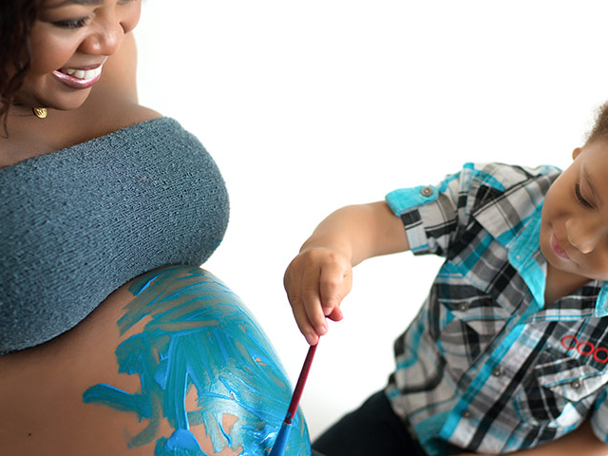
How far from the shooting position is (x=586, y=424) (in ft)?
3.78

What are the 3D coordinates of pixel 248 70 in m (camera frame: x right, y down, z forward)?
(-0.12, -0.35, 1.66)

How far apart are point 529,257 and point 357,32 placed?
823mm

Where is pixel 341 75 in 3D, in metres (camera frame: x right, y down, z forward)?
(0.09, -0.35, 1.70)

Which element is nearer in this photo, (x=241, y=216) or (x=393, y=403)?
(x=393, y=403)

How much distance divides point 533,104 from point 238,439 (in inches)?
46.3

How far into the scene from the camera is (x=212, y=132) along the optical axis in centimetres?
166

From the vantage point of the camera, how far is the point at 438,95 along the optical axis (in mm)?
1708

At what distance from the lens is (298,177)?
172cm

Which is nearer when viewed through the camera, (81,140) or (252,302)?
(81,140)

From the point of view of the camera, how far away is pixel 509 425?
1.13m

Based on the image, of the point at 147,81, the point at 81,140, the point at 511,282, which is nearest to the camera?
the point at 81,140

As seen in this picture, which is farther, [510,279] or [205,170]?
[510,279]

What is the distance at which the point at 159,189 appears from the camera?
0.83 meters

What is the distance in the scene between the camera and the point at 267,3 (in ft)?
5.40

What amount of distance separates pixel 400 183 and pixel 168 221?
96 cm

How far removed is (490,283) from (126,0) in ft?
2.14

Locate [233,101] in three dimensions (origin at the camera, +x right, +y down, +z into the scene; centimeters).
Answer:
(-16, -28, 167)

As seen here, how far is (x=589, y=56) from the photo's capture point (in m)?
1.61

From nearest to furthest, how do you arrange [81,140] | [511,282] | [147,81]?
[81,140], [511,282], [147,81]

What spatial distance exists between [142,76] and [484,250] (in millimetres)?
879

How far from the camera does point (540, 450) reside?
3.72 feet

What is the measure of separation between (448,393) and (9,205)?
2.40 ft
